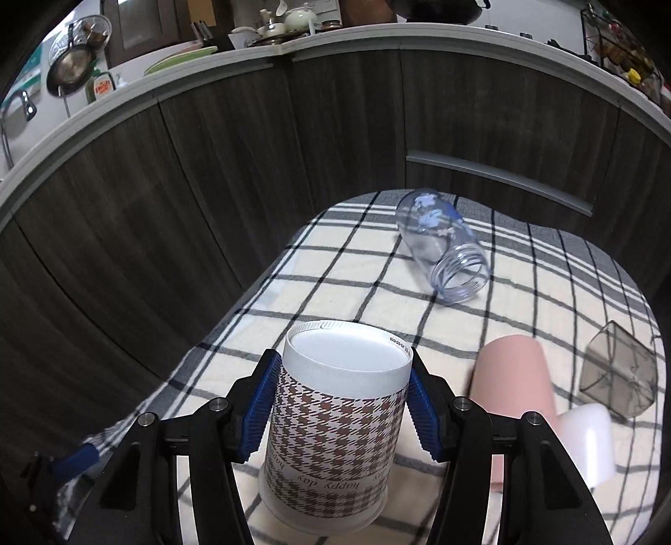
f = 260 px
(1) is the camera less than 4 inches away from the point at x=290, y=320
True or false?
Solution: false
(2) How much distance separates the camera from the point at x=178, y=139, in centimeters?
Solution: 43.2 centimeters
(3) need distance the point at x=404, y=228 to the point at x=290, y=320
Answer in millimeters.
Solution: 151 millimeters
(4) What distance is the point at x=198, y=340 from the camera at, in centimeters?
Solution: 68.6 centimeters
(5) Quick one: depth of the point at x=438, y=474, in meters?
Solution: 0.141 meters
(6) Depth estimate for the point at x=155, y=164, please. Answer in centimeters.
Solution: 41.0 centimeters
